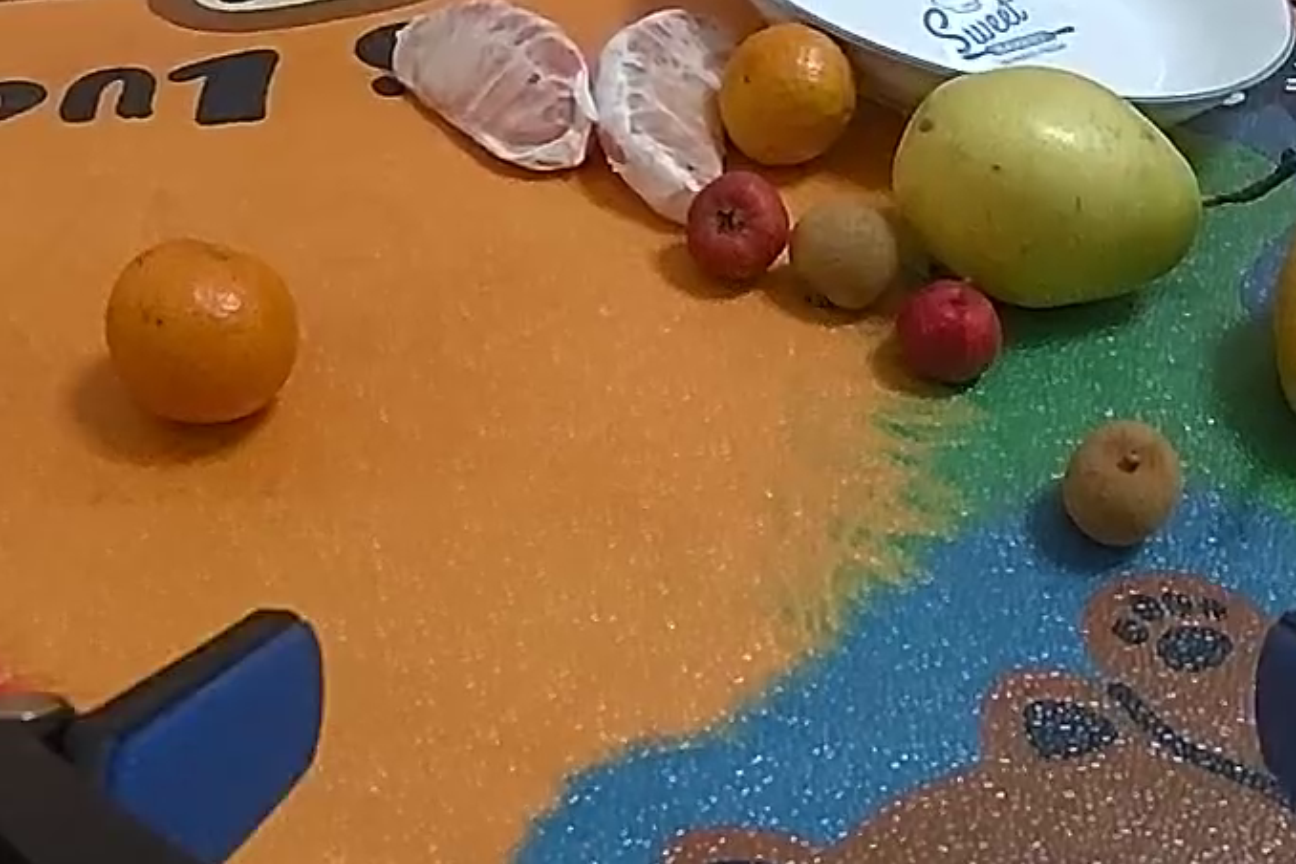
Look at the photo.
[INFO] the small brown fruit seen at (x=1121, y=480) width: 0.027 m
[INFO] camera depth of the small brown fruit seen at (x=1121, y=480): 0.300 m
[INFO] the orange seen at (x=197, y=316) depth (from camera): 0.279 m
